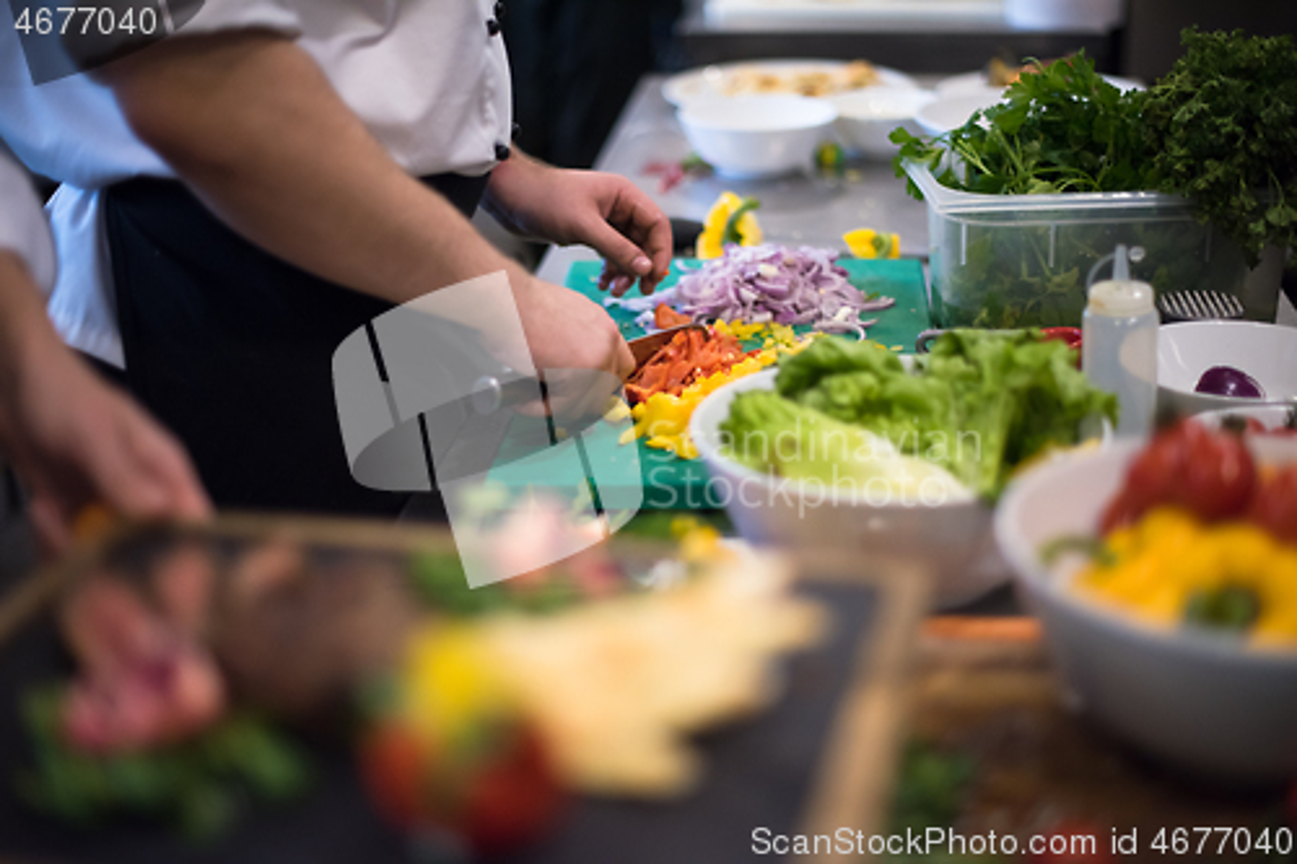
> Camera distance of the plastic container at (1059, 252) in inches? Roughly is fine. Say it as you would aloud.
fifty-seven inches
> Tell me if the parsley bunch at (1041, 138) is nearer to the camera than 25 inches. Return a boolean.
false
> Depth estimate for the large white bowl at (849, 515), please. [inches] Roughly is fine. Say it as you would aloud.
forty inches
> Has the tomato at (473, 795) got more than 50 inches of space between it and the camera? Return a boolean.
false
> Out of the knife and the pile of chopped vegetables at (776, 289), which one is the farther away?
the pile of chopped vegetables
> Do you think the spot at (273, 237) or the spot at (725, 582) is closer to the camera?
the spot at (725, 582)
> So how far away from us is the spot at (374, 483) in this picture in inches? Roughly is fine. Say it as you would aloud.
forty-three inches
